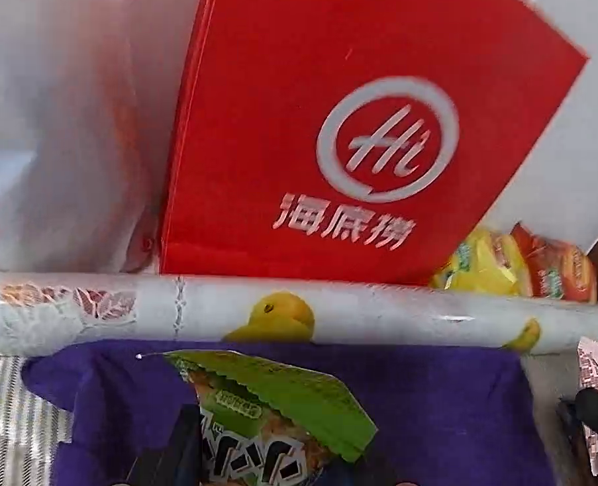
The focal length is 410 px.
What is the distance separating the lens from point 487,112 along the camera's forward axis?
8.55 inches

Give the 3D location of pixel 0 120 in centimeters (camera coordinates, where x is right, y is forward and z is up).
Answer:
(-12.2, 13.3, 5.9)

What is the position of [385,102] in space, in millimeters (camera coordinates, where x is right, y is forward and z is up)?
(46, 204, 76)

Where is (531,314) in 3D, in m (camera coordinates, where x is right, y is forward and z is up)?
(0.215, 0.328, -0.056)

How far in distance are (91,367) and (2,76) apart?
0.488 feet

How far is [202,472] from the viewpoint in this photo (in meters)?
0.095

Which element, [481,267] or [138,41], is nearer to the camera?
[138,41]

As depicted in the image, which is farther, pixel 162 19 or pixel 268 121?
pixel 162 19

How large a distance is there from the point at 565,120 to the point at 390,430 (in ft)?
1.312

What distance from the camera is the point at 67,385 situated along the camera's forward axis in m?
0.183

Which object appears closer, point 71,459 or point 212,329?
point 71,459

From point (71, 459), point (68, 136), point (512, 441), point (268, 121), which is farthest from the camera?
point (512, 441)

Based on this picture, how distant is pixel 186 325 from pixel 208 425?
12.2 centimetres

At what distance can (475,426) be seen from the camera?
0.284 meters

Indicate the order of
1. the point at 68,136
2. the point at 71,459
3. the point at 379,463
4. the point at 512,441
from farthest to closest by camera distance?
1. the point at 512,441
2. the point at 68,136
3. the point at 71,459
4. the point at 379,463

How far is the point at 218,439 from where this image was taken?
94 millimetres

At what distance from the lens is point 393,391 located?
27.6 centimetres

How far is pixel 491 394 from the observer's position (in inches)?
11.66

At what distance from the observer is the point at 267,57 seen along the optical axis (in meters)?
0.176

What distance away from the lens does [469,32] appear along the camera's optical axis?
180mm

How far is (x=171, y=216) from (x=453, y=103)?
177mm

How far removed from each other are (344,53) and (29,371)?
0.246 metres

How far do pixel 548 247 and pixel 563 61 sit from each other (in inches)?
13.09
